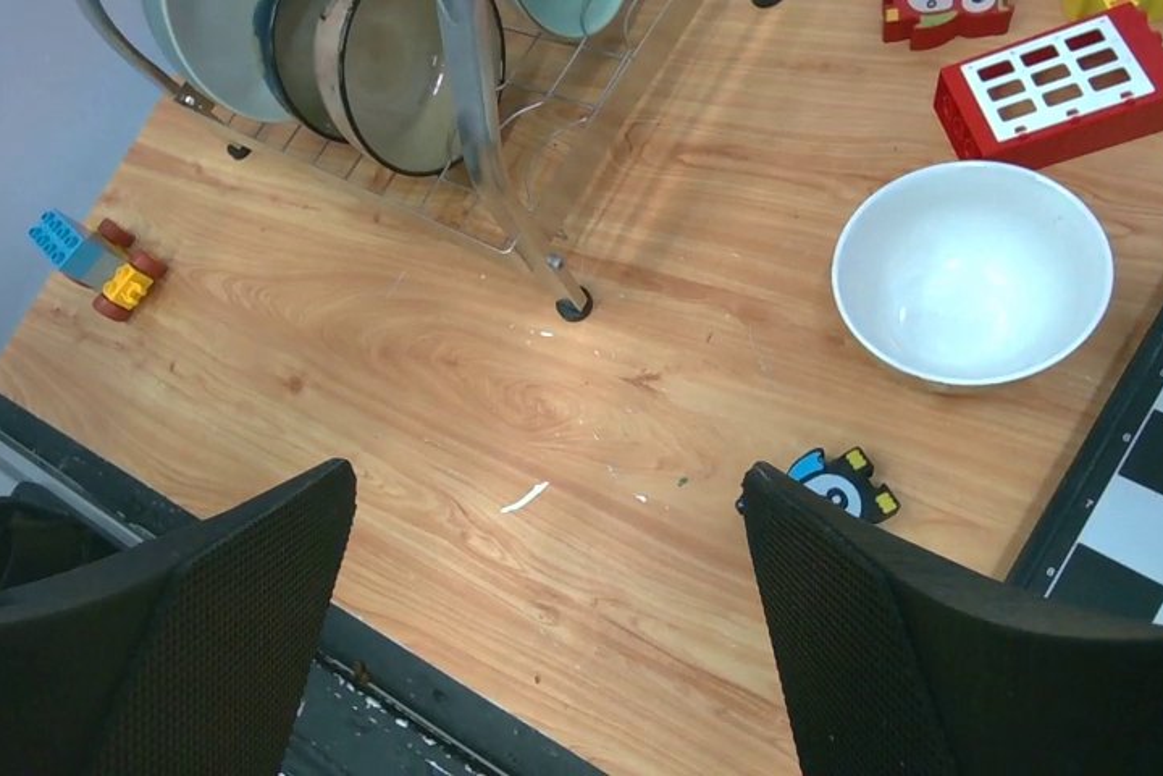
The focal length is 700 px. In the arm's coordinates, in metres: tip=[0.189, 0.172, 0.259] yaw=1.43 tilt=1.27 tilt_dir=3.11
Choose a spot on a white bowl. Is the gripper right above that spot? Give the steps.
White bowl: at (971, 262)
Where the gripper would land: (719, 587)
Gap right in the image: about 0.145 m
Gap up in the image: about 0.154 m
Image right, in the arm's axes = (cos(yaw), sin(yaw)) = (cos(1.43), sin(1.43)) = (0.140, 0.990)
Image up, in the arm's axes = (-sin(yaw), cos(yaw)) = (-0.990, 0.140)
Move = gap right * image right + gap up * image up = 0.145 * (0.140, 0.990) + 0.154 * (-0.990, 0.140) = (-0.132, 0.165) m
Goal = tip + move = (0.189, 0.172) + (-0.132, 0.165) = (0.057, 0.337) m
Length of the move = sqrt((-0.132)^2 + 0.165^2) = 0.211 m
Lined up (within 0.02 m)? 0.211 >= 0.02, so no
